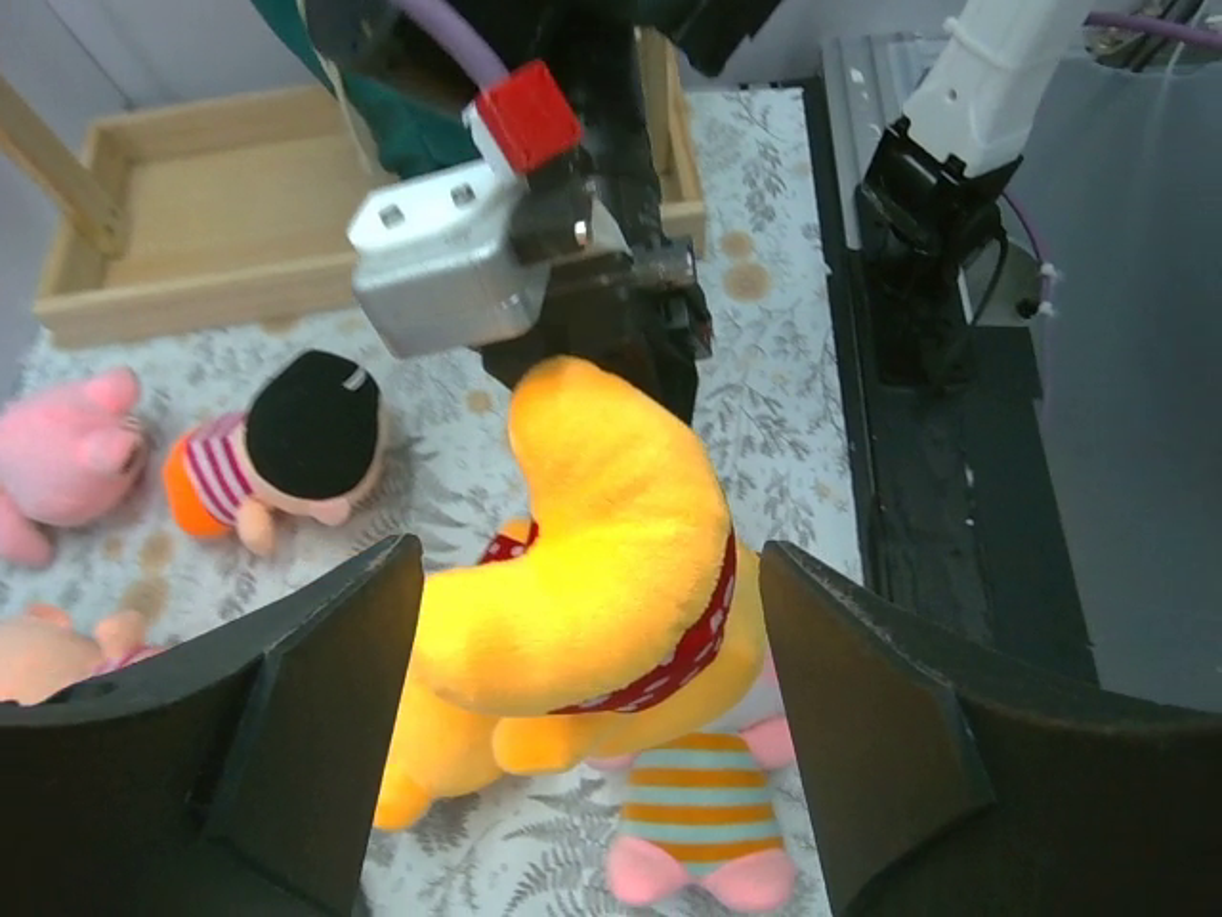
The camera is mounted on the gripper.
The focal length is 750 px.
Question: Is a right pan the correct fix for the doll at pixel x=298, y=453 being off-centre?
Answer: no

Question: Would the doll be in the half of this photo touching the neighbouring image if the neighbour went on the right?
Answer: no

